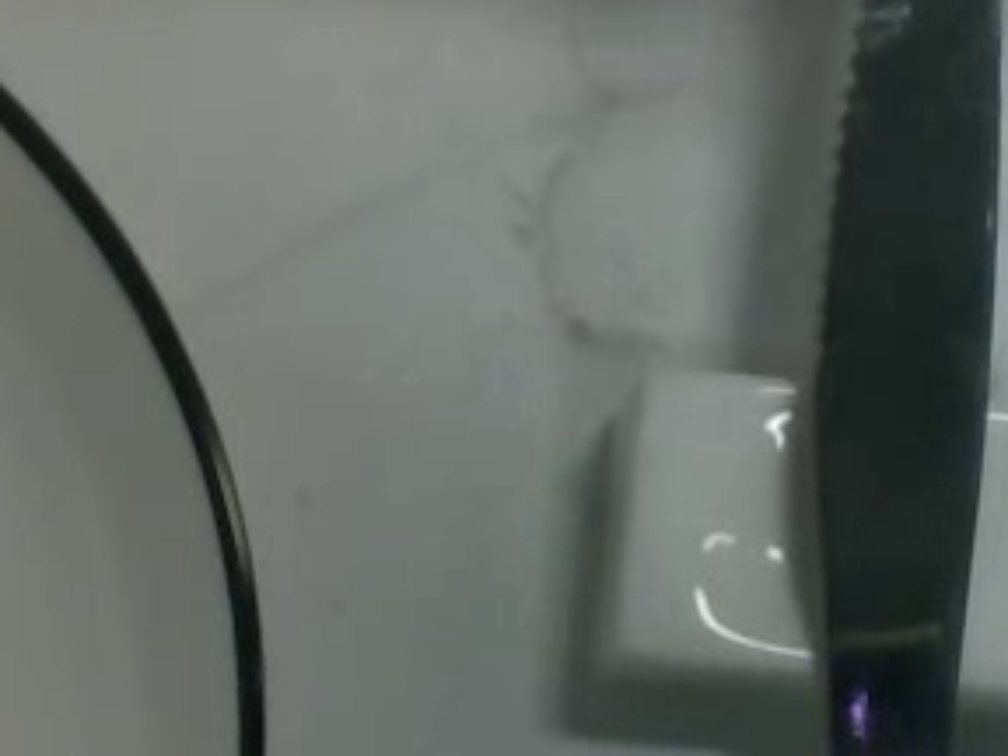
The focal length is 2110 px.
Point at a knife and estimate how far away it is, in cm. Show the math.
Pixel: (901, 386)
Edge pixels: (814, 469), (978, 481)
Apparent span = sqrt((978 - 814)^2 + (481 - 469)^2) = 164 px
Actual span ≈ 1.6 cm
Distance from the camera = focal length * actual span / apparent span = 2110 * 1.6 / 164 = 20.6 cm
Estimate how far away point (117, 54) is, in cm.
23.2
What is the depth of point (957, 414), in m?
0.206
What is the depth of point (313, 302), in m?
0.226
